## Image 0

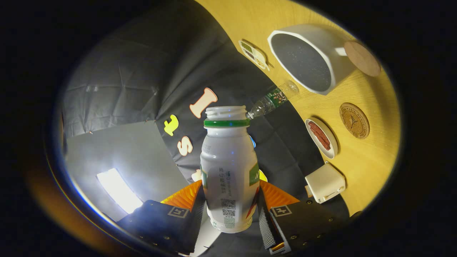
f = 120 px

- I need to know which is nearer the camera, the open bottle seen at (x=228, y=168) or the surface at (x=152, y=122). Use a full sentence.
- In the depth comparison of the open bottle seen at (x=228, y=168) and the surface at (x=152, y=122), the closer one is the open bottle seen at (x=228, y=168).
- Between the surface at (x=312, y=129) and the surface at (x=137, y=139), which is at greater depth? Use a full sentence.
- Of the surface at (x=312, y=129) and the surface at (x=137, y=139), the one sitting further away is the surface at (x=137, y=139).
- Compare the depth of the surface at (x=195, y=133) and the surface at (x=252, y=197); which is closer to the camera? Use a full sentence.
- Weighing the surface at (x=195, y=133) against the surface at (x=252, y=197) for camera distance, the nearer is the surface at (x=252, y=197).
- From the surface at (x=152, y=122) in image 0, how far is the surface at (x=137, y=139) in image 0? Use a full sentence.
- The direct distance between the surface at (x=152, y=122) in image 0 and the surface at (x=137, y=139) in image 0 works out to 33.3 cm.
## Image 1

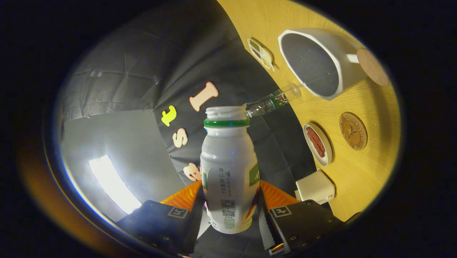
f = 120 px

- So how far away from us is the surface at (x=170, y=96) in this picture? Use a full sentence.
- The depth at the surface at (x=170, y=96) is 97.2 cm.
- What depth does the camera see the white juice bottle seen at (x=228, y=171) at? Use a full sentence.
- The z-distance from the camera to the white juice bottle seen at (x=228, y=171) is 8.2 cm.
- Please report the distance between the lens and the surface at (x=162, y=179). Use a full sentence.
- From the viewpoint of this photo, the surface at (x=162, y=179) is 119.8 cm away.
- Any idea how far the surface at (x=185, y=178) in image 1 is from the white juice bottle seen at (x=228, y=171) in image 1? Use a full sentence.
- The straight-line distance between the surface at (x=185, y=178) in image 1 and the white juice bottle seen at (x=228, y=171) in image 1 is 134.7 cm.
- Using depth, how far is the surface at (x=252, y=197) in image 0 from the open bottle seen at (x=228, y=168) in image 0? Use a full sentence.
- A straight line from the surface at (x=252, y=197) in image 0 to the open bottle seen at (x=228, y=168) in image 0 would be 4.8 cm long.
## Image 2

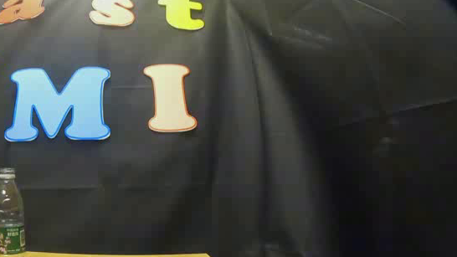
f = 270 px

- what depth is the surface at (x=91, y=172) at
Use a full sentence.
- The depth at the surface at (x=91, y=172) is 71.6 cm.
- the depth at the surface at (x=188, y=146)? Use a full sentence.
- Along the camera's viewing axis, the surface at (x=188, y=146) is 85.3 cm out.
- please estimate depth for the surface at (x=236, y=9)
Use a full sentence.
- Along the camera's viewing axis, the surface at (x=236, y=9) is 108.4 cm out.
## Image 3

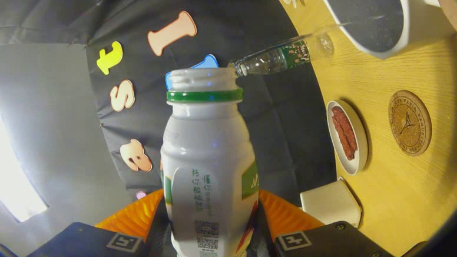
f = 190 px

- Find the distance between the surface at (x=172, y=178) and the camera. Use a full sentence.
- The distance between the lens and the surface at (x=172, y=178) is 8.8 cm.
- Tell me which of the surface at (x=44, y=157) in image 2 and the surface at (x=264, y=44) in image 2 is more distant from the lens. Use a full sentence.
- Checking the surface at (x=44, y=157) in image 2 against the surface at (x=264, y=44) in image 2, the farther from the camera turns out to be the surface at (x=264, y=44) in image 2.
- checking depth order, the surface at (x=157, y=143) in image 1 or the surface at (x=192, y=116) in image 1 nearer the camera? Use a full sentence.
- Comparing the surface at (x=157, y=143) in image 1 with the surface at (x=192, y=116) in image 1, the nearer to the camera is the surface at (x=192, y=116) in image 1.
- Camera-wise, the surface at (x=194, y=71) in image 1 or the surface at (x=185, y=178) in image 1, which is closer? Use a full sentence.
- Of the surface at (x=194, y=71) in image 1 and the surface at (x=185, y=178) in image 1, the shallower in depth is the surface at (x=194, y=71) in image 1.
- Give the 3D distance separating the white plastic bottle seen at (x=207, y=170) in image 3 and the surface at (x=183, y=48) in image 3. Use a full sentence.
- Taking depth into account, the white plastic bottle seen at (x=207, y=170) in image 3 and the surface at (x=183, y=48) in image 3 are 86.1 cm apart.
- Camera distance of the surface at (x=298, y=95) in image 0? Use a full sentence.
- The distance from the camera to the surface at (x=298, y=95) in image 0 is 34.3 cm.
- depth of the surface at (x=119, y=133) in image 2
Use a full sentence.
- The distance between the lens and the surface at (x=119, y=133) in image 2 is 79.0 cm.
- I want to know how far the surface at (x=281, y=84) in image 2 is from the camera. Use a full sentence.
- The depth at the surface at (x=281, y=84) in image 2 is 91.2 cm.
